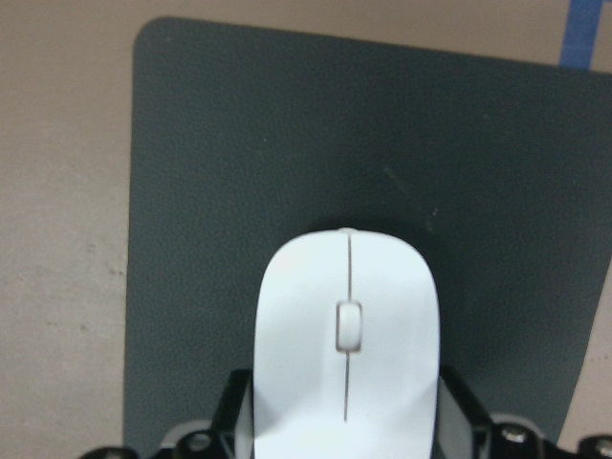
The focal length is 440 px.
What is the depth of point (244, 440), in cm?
13.2
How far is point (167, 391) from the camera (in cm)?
16.5
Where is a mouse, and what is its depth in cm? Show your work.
Location: (347, 349)
Endpoints: (254, 343), (439, 343)
Apparent size = 439 − 254 = 185 px
Actual size ≈ 5.8 cm
Distance = focal length × actual size / apparent size = 440 × 5.8 / 185 = 13.8 cm
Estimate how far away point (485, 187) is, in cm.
14.6
